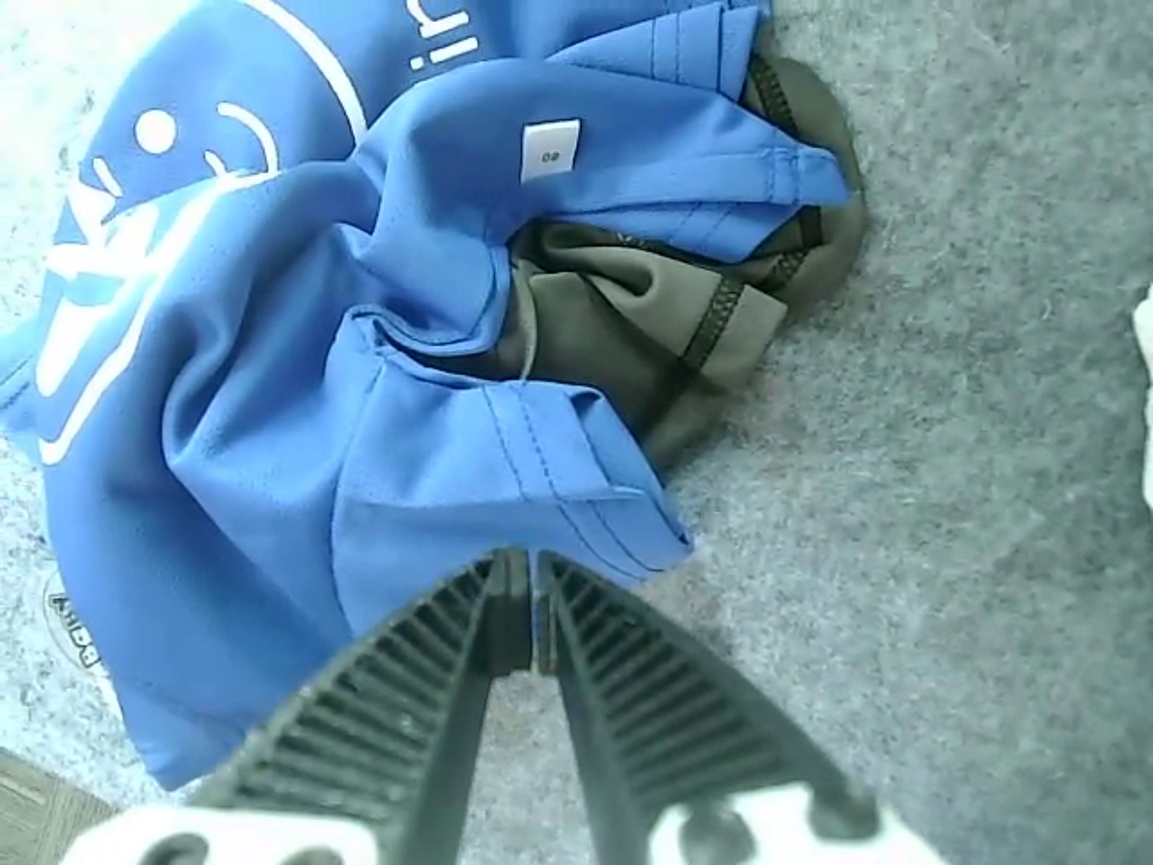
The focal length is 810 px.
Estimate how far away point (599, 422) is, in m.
0.181
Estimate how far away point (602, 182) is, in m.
0.206
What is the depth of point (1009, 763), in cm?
22.6
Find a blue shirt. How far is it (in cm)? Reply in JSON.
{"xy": [271, 361], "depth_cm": 17.9}
